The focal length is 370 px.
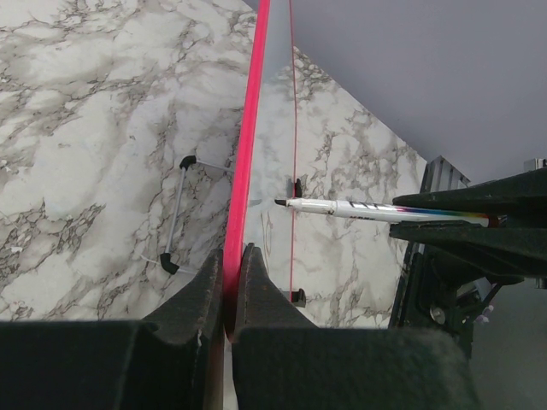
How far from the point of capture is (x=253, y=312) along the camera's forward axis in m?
0.082

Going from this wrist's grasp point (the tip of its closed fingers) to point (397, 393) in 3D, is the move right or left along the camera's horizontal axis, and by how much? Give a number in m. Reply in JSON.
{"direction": "right", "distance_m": 0.026}

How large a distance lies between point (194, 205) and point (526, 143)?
0.673 m

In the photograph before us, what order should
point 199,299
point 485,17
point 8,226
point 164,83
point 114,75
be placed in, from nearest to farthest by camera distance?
point 199,299
point 8,226
point 114,75
point 164,83
point 485,17

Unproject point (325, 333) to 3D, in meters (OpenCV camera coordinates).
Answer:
(0.005, 0.012, 0.034)

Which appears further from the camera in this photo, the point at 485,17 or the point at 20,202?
the point at 485,17

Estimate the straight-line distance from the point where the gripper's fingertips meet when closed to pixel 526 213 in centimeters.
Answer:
16.9

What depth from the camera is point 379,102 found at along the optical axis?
0.809m

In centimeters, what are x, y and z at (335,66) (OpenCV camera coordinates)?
(13.0, -29.5, 79.5)

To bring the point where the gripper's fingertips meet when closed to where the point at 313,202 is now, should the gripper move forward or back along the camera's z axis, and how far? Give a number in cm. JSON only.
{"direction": "forward", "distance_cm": 6.6}

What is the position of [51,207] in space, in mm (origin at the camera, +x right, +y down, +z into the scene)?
(-219, 2, 352)

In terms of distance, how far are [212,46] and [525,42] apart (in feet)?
1.732

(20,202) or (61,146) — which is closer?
(20,202)

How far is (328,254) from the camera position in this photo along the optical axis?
1.701ft

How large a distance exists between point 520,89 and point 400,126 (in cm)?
21.9

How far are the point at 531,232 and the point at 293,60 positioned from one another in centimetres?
62.0

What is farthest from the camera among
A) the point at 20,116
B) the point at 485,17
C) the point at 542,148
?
the point at 542,148

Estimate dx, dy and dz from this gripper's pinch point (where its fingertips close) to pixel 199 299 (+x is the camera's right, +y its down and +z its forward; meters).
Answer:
(-0.003, 0.002, -0.059)

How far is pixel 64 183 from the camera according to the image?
37.1cm

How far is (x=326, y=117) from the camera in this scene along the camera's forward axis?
2.272 ft

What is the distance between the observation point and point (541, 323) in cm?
71.1

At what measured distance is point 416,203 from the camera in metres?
0.220

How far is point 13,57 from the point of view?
0.412 m

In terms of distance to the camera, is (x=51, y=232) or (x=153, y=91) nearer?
(x=51, y=232)

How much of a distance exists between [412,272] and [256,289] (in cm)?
54.1

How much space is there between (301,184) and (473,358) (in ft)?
1.199

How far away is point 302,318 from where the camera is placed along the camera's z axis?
0.078 metres
